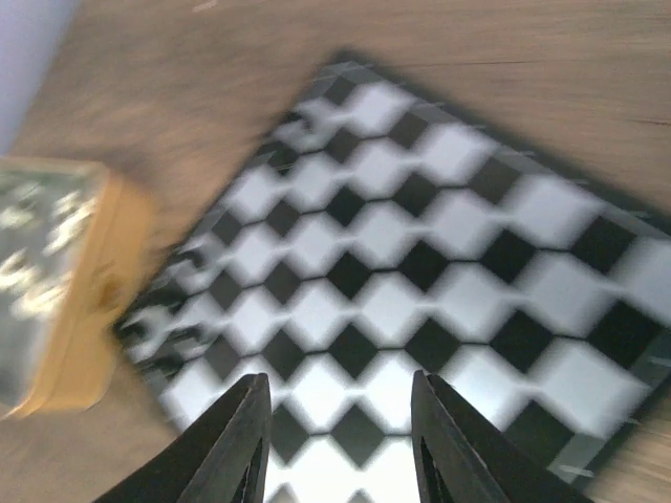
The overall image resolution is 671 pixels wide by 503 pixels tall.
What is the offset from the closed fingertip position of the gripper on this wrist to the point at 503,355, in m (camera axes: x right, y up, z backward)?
(0.085, -0.018, -0.111)

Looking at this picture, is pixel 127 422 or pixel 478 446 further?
pixel 127 422

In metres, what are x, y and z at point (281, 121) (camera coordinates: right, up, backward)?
(-0.038, 0.096, -0.300)

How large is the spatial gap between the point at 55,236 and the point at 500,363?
384 millimetres

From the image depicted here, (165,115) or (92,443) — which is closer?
(92,443)

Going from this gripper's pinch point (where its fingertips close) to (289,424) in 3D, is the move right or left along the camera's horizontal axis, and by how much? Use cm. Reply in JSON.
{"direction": "left", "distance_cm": 2.7}

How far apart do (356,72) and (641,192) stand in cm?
18.9

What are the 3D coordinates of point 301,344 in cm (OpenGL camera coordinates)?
(-1.9, -5.6, -24.8)

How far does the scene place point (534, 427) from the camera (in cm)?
19.3

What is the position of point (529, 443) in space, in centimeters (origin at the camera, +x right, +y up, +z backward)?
(9.3, -9.1, -19.2)

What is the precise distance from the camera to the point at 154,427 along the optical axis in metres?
0.290

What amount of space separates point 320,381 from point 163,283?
143 millimetres

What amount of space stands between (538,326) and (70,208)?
1.262ft

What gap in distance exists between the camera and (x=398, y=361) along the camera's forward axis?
22.4cm

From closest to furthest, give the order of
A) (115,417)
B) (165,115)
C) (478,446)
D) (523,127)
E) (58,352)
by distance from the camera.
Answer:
(478,446) < (523,127) < (58,352) < (115,417) < (165,115)

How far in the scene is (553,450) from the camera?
0.188m

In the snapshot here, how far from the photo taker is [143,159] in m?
0.369

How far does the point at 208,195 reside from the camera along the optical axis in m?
0.329

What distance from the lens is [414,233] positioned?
0.240m

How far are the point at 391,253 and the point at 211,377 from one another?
0.465 feet

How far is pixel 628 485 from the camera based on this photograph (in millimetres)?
188

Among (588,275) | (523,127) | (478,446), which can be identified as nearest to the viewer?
(478,446)

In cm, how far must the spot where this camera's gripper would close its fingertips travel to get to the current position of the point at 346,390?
14.2

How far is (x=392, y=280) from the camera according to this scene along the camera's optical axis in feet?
0.779

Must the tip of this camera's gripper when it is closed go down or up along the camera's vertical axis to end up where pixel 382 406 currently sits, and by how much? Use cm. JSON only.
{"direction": "down", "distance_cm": 4.9}

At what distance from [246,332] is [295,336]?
0.035 metres

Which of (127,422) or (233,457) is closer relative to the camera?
(233,457)
